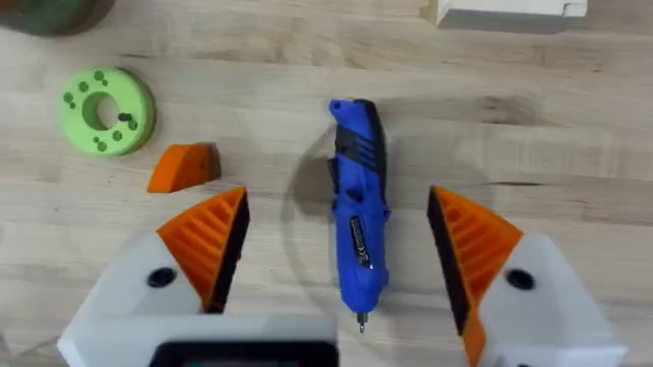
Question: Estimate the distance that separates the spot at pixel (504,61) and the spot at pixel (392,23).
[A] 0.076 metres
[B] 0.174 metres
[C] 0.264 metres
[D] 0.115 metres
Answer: D

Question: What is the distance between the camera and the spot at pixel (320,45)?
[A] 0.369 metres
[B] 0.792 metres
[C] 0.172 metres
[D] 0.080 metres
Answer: A

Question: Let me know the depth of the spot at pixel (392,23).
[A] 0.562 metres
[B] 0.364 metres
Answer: B

